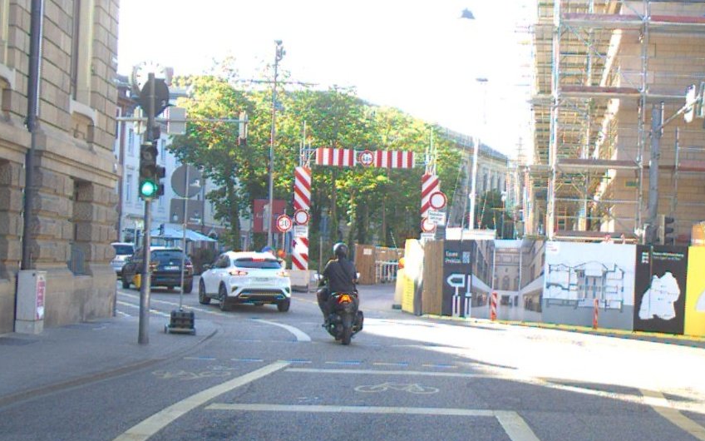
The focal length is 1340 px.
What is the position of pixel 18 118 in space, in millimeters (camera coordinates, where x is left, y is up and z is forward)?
(5538, 1606, 22636)

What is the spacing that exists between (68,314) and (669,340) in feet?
44.4

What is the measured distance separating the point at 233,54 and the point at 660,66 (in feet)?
121

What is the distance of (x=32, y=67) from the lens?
76.6 feet

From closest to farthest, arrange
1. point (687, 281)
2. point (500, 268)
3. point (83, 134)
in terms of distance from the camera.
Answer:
point (83, 134)
point (687, 281)
point (500, 268)

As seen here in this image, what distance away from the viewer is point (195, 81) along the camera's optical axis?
2977 inches

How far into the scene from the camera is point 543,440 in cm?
1190

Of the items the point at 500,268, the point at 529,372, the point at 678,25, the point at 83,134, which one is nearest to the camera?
the point at 529,372

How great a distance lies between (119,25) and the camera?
1185 inches

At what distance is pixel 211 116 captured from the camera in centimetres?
6713

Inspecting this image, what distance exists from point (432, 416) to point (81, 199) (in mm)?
16182

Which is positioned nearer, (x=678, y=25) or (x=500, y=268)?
(x=500, y=268)

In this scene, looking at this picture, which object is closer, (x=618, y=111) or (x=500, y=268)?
(x=500, y=268)

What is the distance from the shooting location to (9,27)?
73.4 ft

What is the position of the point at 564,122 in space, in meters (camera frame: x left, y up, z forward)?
(-7.15, 3.14, 44.97)

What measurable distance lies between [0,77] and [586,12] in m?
30.3

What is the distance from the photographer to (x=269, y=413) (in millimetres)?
13395

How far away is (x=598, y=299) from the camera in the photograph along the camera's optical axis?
32.0 meters

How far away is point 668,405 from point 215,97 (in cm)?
5478

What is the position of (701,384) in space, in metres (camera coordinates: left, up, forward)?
(-4.90, -2.19, 18.61)

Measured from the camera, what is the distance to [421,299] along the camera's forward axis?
36867mm

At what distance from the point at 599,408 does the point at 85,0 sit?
17116 mm

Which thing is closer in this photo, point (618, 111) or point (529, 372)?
point (529, 372)
